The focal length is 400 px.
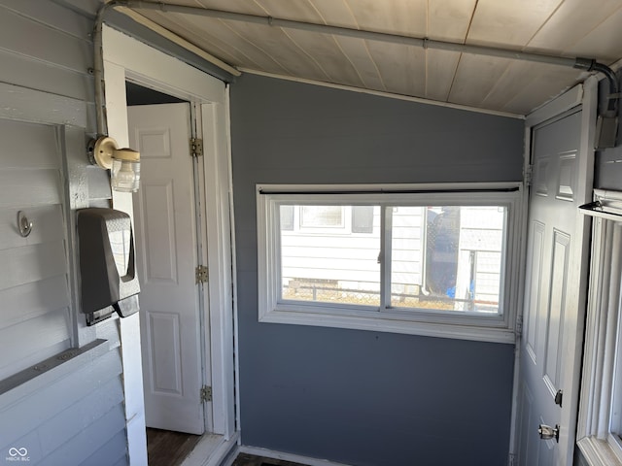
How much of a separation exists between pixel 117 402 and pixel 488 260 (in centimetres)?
186

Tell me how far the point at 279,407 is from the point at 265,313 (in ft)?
1.99

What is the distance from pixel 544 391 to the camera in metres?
1.58

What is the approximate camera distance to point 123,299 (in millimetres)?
1300

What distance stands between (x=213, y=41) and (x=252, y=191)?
34.2 inches

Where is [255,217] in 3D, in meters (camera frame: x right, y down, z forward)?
(-0.33, -0.09, 2.39)

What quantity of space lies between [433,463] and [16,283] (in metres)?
2.25

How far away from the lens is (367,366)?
91.5 inches

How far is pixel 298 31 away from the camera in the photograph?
1304 mm

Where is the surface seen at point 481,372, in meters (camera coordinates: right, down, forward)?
(0.92, 0.75, 2.15)

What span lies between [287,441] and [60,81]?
2.28 metres

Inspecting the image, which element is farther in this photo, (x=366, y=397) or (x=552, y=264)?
(x=366, y=397)

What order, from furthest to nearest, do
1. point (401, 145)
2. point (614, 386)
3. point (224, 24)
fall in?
point (401, 145), point (224, 24), point (614, 386)

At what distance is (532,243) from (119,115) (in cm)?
187

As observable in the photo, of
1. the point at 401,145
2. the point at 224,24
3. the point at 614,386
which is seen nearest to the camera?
the point at 614,386

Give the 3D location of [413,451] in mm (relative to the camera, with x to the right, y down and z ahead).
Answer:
(591, 1264, 2307)

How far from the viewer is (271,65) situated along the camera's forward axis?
79.9 inches

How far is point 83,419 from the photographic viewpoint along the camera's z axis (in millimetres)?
1306

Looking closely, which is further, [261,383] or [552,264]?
[261,383]

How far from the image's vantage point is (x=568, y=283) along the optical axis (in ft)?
4.32

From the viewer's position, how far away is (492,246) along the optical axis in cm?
214

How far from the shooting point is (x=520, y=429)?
202 centimetres

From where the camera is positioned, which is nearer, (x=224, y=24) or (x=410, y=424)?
(x=224, y=24)
